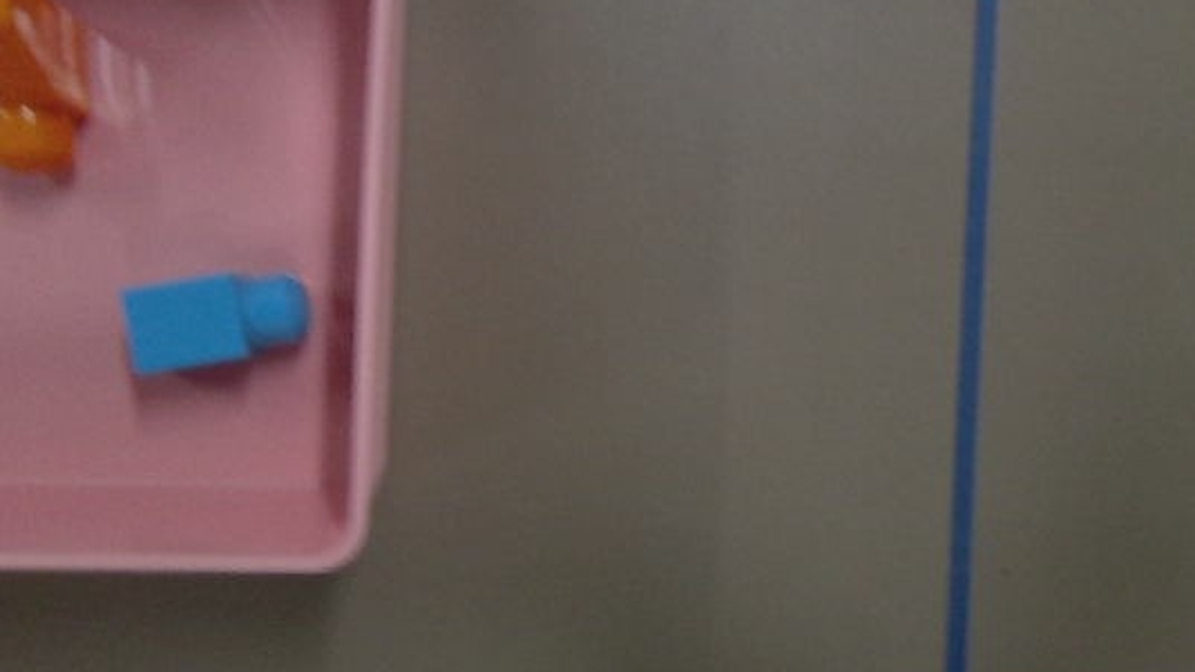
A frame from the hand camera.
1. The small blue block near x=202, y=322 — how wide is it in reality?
3.1 cm
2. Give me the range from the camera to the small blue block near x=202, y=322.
36.6 cm
